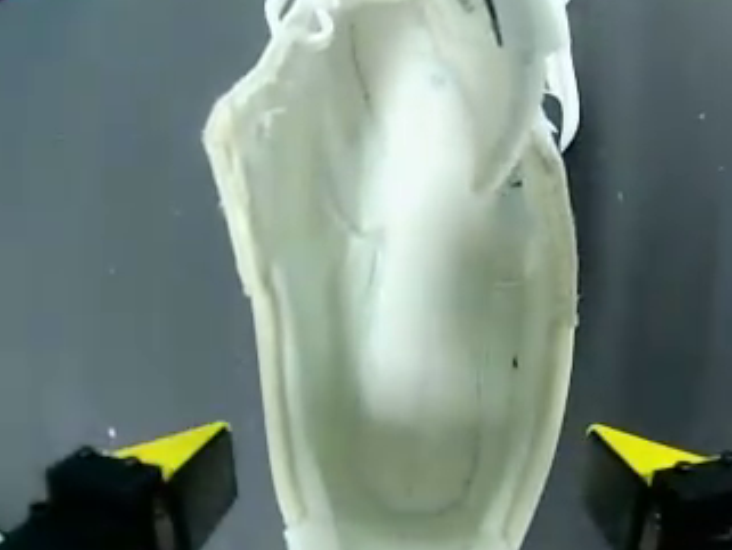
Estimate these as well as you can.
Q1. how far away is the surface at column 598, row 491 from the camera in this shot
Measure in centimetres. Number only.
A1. 8.7

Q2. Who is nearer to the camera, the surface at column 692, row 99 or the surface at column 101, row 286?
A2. surface at column 692, row 99

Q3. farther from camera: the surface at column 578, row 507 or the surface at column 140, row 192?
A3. surface at column 140, row 192

